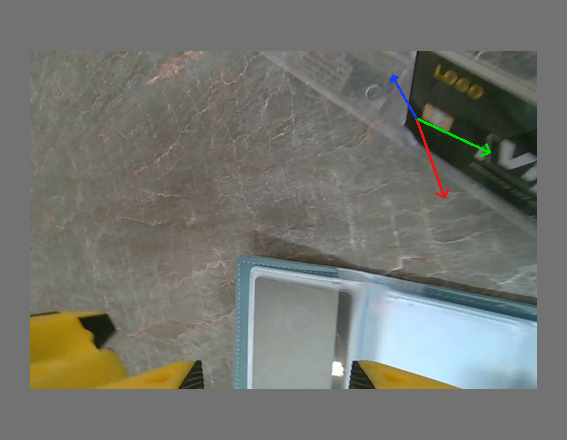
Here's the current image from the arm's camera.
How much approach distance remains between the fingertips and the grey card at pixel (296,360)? The axial distance from the jaws to the grey card at pixel (296,360) is 0.070 m.
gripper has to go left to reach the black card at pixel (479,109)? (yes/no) no
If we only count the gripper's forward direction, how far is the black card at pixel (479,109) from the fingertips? In the pointing direction, the distance still to close between the jaws and the black card at pixel (479,109) is 0.033 m.
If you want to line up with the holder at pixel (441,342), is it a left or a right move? Measured against the claw, the holder at pixel (441,342) lies right.
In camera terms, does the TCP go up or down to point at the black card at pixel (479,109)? In my own camera frame, to point at the black card at pixel (479,109) I have to go up.
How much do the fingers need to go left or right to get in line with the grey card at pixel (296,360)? Laterally, the grey card at pixel (296,360) lies away from the gripper tips by 0.012 m to the right.
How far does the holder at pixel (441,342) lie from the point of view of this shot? Seen from the camera, the holder at pixel (441,342) lies at a depth of 0.143 m.
